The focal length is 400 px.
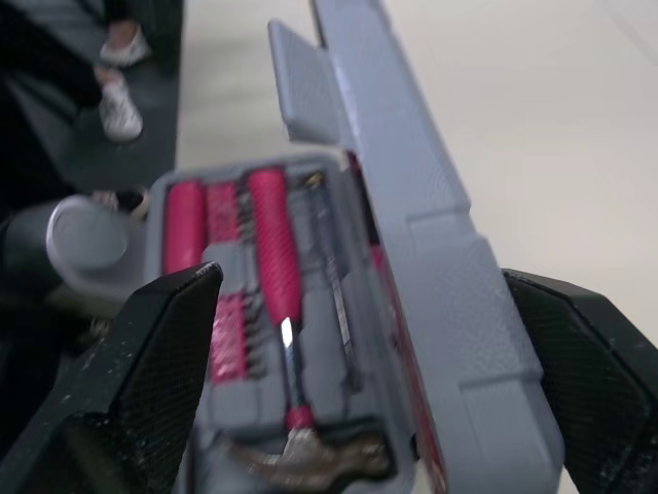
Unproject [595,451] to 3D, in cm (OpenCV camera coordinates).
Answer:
(4.2, 3.2, 6.2)

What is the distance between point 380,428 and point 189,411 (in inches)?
4.94

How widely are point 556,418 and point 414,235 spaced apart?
41 millimetres

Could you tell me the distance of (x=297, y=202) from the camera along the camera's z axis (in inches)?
9.93

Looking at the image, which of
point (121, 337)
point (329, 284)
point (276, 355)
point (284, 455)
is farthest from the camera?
point (329, 284)

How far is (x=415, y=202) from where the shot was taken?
87 millimetres

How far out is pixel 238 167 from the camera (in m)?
0.253

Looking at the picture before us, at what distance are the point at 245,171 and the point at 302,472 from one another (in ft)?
0.562

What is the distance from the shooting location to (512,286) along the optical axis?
81 millimetres

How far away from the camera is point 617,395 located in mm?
59

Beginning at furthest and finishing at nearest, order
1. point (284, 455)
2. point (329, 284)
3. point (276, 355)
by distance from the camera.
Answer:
point (329, 284), point (276, 355), point (284, 455)

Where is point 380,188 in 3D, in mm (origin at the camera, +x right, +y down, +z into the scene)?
(11, -13, 89)

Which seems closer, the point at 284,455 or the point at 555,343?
the point at 555,343

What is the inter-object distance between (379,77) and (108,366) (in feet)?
0.297

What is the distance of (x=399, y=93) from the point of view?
102 millimetres

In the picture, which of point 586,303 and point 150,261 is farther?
point 150,261

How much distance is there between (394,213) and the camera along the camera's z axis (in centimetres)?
8.6

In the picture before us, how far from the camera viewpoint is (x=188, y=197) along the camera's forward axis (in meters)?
0.244

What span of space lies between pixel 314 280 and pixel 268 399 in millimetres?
70

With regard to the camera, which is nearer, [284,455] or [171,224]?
[284,455]

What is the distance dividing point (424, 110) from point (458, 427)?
7.2 centimetres

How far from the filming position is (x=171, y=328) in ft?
0.225

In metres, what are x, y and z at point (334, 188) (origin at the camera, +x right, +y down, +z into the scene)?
(0.003, -0.037, 0.245)
